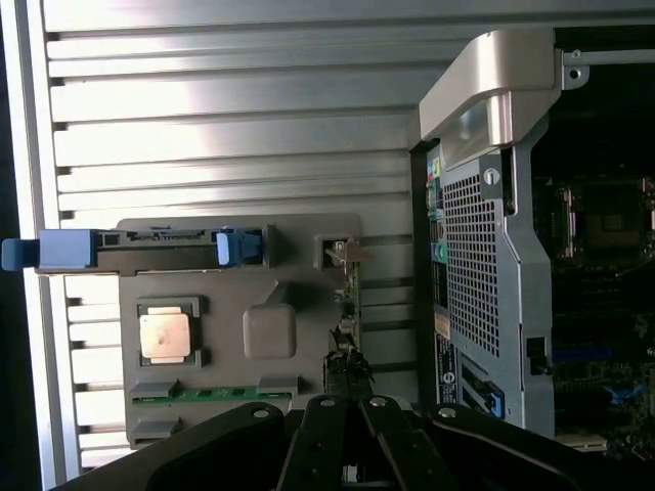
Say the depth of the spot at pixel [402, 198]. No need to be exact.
~37 cm

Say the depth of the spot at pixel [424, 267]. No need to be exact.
~36 cm

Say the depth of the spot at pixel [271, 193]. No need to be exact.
~37 cm

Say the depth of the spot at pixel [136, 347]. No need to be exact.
~36 cm

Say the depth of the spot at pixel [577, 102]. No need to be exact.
~32 cm

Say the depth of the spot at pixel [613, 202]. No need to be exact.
~36 cm

